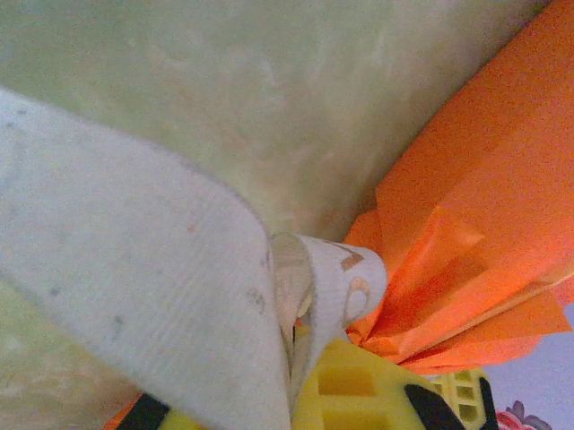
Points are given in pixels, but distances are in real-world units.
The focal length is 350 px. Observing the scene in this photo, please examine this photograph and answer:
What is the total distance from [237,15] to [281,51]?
0.017 m

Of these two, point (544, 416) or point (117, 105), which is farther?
point (544, 416)

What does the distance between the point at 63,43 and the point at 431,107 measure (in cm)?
14.0

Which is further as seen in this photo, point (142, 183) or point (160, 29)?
point (160, 29)

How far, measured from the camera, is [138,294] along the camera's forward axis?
0.056 metres

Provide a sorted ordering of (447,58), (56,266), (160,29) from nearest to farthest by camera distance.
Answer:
(56,266) → (160,29) → (447,58)

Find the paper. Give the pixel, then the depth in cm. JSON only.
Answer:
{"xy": [475, 225], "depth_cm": 12.3}

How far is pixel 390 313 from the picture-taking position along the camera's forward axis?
0.127 m

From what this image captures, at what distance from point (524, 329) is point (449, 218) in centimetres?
6.1

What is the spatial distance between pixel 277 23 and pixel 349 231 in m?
0.101

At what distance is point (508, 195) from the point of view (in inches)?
4.84

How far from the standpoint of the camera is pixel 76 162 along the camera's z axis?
6.3cm

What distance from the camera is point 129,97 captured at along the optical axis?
0.296 feet

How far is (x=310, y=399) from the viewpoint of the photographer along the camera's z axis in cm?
5.9

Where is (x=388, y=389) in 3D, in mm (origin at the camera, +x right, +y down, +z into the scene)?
(18, 31, 62)

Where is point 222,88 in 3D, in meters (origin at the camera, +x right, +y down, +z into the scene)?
(-0.019, -0.037, 0.102)

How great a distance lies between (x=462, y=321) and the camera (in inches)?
5.05

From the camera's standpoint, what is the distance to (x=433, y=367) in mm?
147
